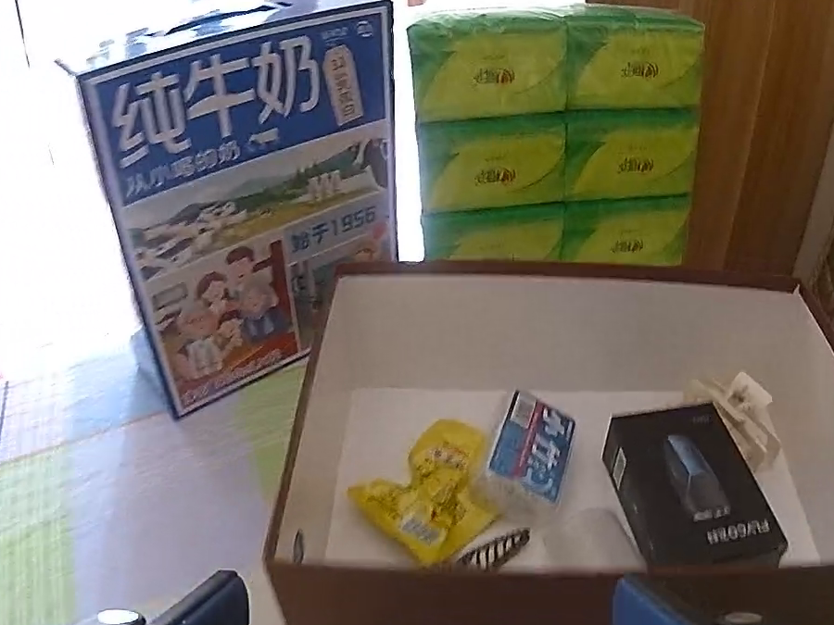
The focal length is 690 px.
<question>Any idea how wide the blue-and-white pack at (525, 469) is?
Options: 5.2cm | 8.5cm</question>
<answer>5.2cm</answer>
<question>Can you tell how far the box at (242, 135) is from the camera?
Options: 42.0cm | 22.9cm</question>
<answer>42.0cm</answer>
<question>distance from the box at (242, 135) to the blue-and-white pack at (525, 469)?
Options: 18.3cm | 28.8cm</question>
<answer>28.8cm</answer>
